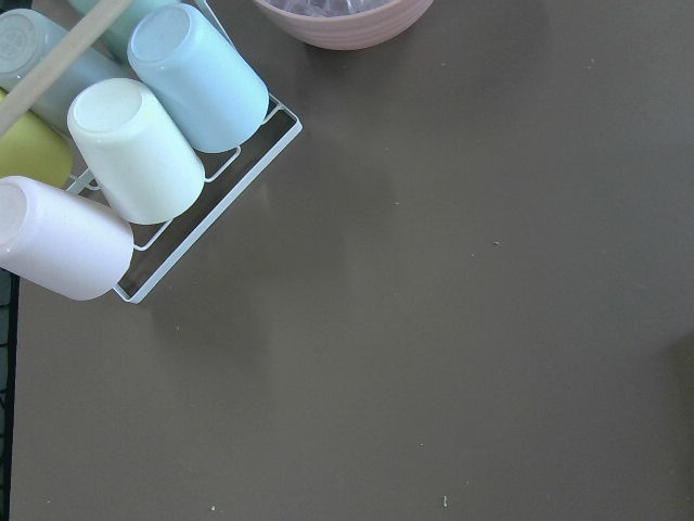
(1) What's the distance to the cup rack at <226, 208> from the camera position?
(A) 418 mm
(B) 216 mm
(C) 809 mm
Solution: (A) 418 mm
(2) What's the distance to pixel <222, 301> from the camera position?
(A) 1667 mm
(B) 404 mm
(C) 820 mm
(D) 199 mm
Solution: (B) 404 mm
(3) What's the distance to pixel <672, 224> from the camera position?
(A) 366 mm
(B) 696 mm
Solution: (A) 366 mm
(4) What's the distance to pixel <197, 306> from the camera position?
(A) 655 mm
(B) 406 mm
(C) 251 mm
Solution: (B) 406 mm
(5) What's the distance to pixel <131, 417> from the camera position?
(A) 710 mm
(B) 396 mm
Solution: (B) 396 mm
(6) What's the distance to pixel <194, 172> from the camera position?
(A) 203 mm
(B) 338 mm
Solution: (B) 338 mm
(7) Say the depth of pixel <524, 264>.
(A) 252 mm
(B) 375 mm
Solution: (B) 375 mm
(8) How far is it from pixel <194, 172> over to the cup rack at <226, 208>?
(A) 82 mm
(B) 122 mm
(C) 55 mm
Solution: (A) 82 mm
